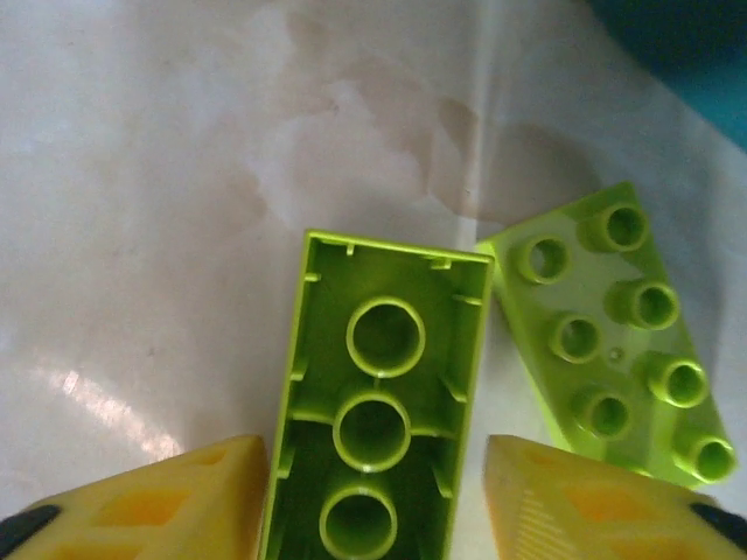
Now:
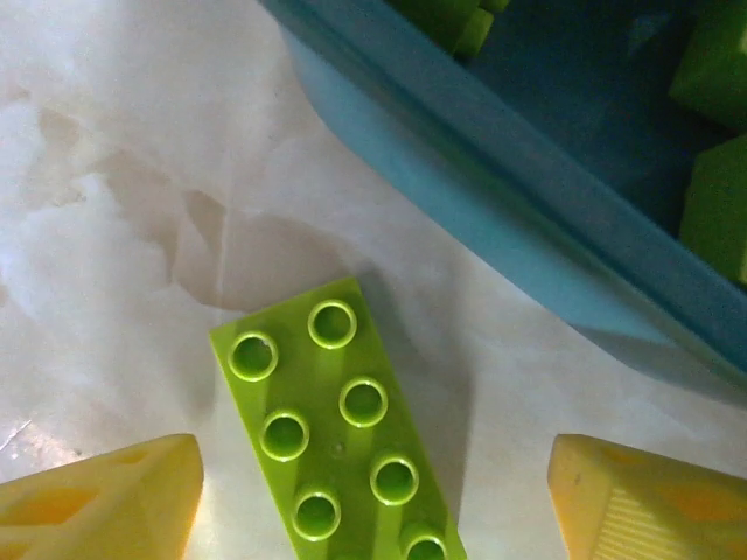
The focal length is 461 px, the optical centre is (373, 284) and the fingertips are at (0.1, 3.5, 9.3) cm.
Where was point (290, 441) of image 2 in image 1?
[578, 345]
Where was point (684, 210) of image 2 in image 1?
out of view
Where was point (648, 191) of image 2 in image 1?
out of view
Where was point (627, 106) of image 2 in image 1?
out of view
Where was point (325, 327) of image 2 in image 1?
[615, 229]
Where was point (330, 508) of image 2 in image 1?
[621, 410]
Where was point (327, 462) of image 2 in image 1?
[605, 369]
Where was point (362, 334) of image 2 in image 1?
[649, 237]
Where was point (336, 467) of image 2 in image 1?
[614, 373]
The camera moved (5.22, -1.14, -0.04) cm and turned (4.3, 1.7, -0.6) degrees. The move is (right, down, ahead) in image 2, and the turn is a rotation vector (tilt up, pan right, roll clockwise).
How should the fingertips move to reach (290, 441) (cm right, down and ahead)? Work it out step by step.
Same point in image 1: (578, 345)
Lens distortion: small
With the camera's turn undone = (578, 345) rotated by (-4.3, -1.7, 0.6) degrees = (564, 382)
Disparity in x = 564 - 290 = 274 px
Pixels from centre = 564 - 373 = 191 px
Depth = (focal length * move right - pixels from centre * move ahead) / disparity = (461 * 5.22 - 191 * (-0.04)) / 274 = (2406.42 - (-7.64)) / 274 = 2414.06 / 274 = 8.8 cm
Right of the camera = (x - centre x) * depth / focal length = (290 - 373) * 8.8 / 461 = -1.6 cm
Down from the camera = (y - centre y) * depth / focal length = (441 - 284) * 8.8 / 461 = 3.0 cm
From the fingertips = (right, down, depth) - fingertips = (-1.6, 3.0, 8.8) - (0.1, 3.5, 9.3) = (-1.7, -0.5, -0.5) cm
Between the fingers? yes
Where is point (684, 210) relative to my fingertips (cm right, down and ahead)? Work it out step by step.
Same point in image 1: out of view, so can't triangulate
Depth by eye ~ 10.2 cm
Right of the camera = (x - centre x) * depth / focal length = (684 - 373) * 10.2 / 461 = 6.9 cm
Down from the camera = (y - centre y) * depth / focal length = (210 - 284) * 10.2 / 461 = -1.6 cm
From the fingertips = (right, down, depth) - fingertips = (6.9, -1.6, 10.2) - (0.1, 3.5, 9.3) = (6.8, -5.1, 0.9) cm
Between the fingers? no
